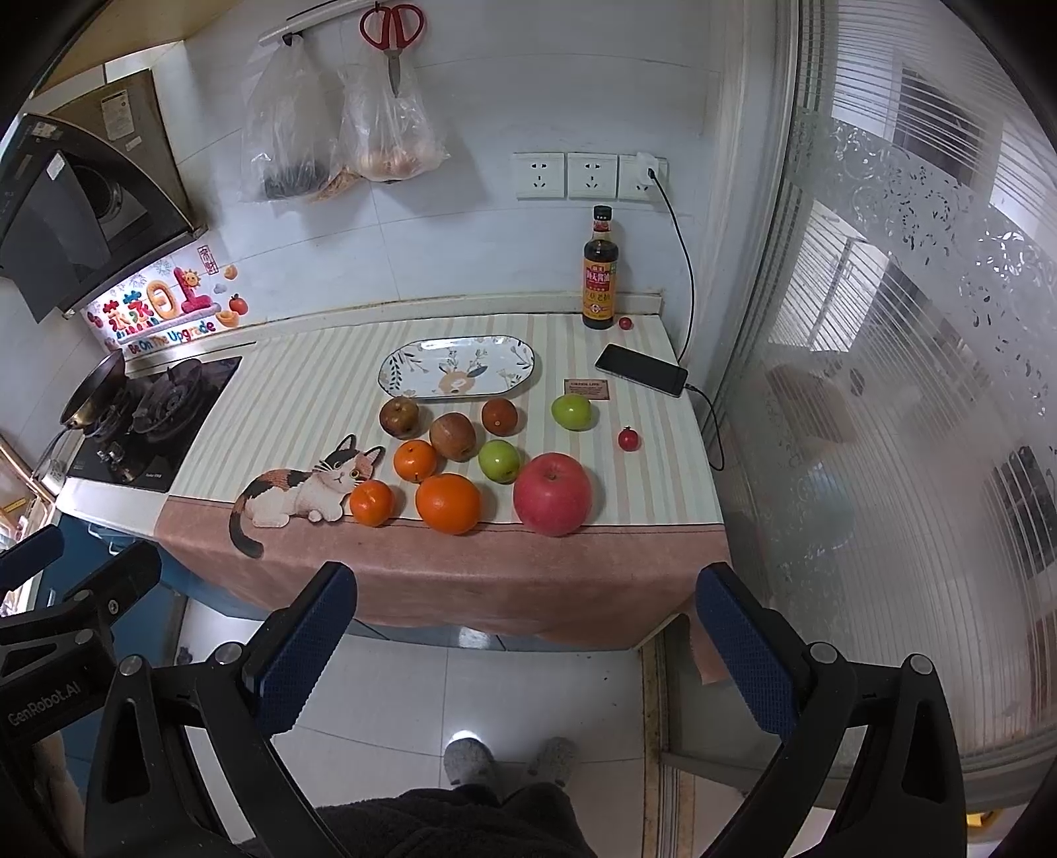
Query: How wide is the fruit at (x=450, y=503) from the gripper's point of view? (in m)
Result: 0.083 meters
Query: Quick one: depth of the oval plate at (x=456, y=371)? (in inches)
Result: 27.8 inches
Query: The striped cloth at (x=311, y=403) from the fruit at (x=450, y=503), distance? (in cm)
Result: 40.5 centimeters
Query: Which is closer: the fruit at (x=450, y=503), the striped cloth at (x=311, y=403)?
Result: the fruit
